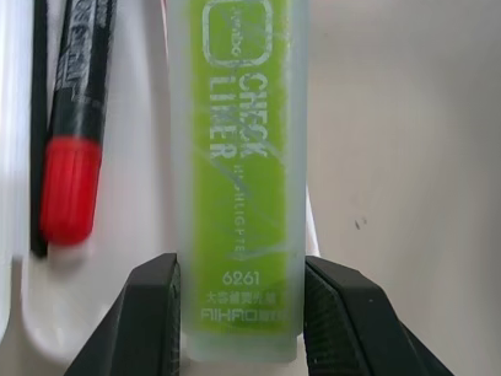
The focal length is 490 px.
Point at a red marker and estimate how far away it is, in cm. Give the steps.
Pixel: (71, 173)
Opposite edges: (56, 87), (106, 92)
Apparent size = √((106 − 56)² + (92 − 87)²) = 50 px
Physical size ≈ 1.6 cm
Depth = focal length × physical size / apparent size = 490 × 1.6 / 50 = 15.7 cm
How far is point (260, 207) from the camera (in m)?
0.087
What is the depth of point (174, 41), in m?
0.084
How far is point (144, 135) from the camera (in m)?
0.168
